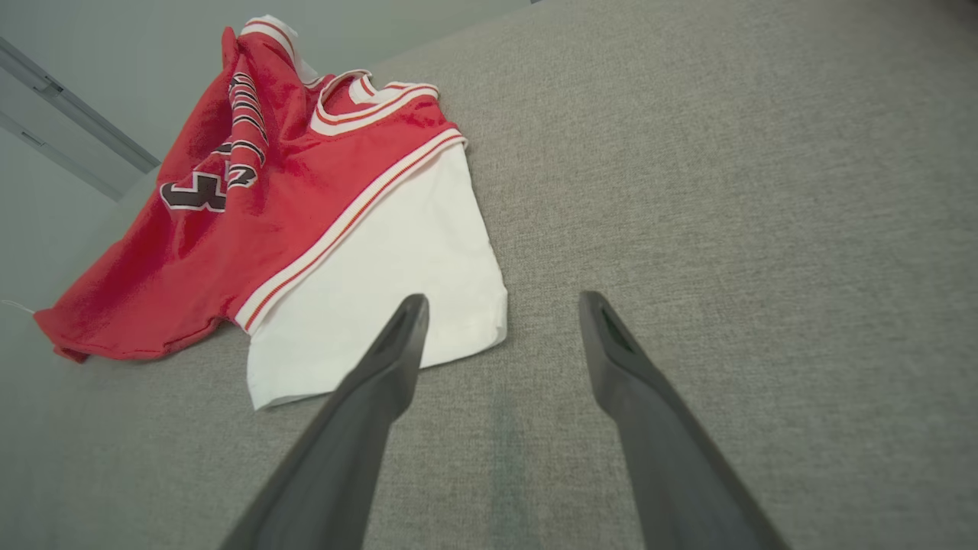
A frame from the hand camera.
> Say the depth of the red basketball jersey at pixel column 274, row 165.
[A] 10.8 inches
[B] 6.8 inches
A
